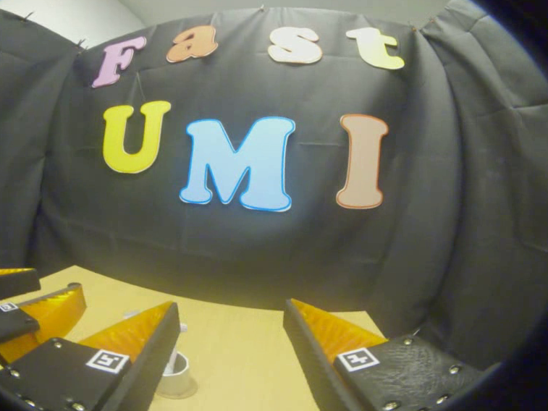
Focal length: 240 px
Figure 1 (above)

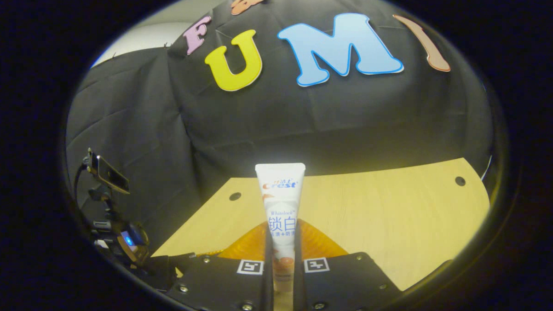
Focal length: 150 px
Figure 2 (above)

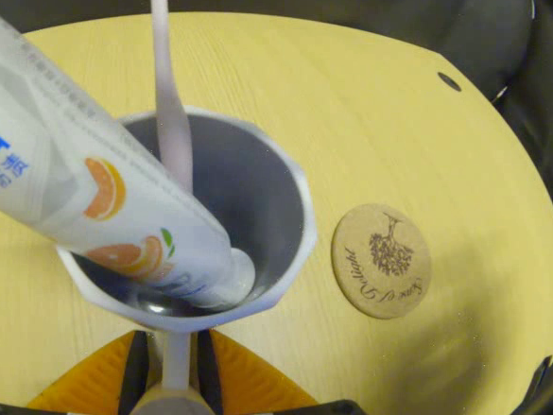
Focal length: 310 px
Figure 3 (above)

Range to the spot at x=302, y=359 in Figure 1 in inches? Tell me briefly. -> 3.8 in, roughly.
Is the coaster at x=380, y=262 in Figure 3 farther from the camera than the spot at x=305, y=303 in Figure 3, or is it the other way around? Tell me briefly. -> the coaster at x=380, y=262 in Figure 3
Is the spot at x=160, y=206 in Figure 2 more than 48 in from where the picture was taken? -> no
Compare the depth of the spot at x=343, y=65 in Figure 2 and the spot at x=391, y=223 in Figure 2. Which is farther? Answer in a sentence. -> The spot at x=343, y=65 in Figure 2 is further.
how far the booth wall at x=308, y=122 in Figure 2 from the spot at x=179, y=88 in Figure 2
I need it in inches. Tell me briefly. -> Around 34.4 in, point to point.
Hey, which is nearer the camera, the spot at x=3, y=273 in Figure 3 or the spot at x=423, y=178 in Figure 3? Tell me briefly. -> Going with the spot at x=3, y=273 in Figure 3.
